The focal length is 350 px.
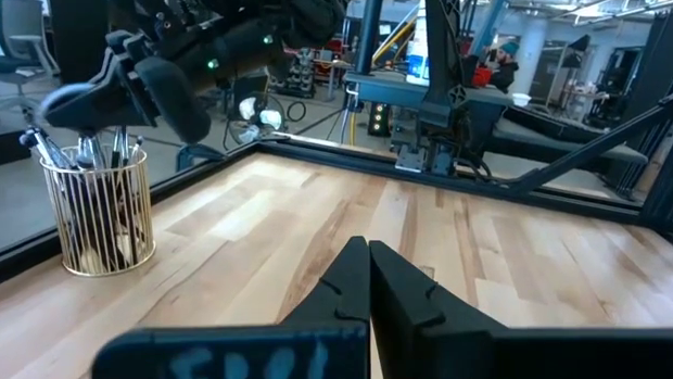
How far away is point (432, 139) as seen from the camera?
0.650 metres

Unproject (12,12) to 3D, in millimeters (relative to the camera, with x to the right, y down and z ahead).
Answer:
(-2893, -1579, 3162)

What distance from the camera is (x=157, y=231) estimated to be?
39.6 cm

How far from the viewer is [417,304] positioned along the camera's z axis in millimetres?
66

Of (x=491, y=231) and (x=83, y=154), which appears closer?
(x=83, y=154)

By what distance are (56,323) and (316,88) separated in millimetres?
4754

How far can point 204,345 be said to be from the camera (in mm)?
36

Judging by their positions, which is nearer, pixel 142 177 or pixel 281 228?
pixel 142 177

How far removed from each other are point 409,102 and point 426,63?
0.341 ft

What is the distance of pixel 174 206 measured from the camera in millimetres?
456

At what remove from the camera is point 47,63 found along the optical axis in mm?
3446

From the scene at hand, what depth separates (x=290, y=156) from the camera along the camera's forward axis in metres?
0.700

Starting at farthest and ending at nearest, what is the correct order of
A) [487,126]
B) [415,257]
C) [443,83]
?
1. [487,126]
2. [443,83]
3. [415,257]

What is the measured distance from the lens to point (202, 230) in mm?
409

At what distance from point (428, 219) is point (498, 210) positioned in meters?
0.151

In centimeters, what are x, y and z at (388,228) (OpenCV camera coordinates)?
(6.9, 5.2, 47.1)

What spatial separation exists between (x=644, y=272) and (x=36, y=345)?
633 millimetres

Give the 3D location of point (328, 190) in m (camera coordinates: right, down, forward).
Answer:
(-0.013, 0.002, 0.570)

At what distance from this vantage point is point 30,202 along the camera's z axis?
2037mm

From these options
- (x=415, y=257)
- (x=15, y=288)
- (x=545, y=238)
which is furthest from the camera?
(x=545, y=238)

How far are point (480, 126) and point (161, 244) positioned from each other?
80.3cm

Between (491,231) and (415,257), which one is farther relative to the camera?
(491,231)

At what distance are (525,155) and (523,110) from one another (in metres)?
0.230
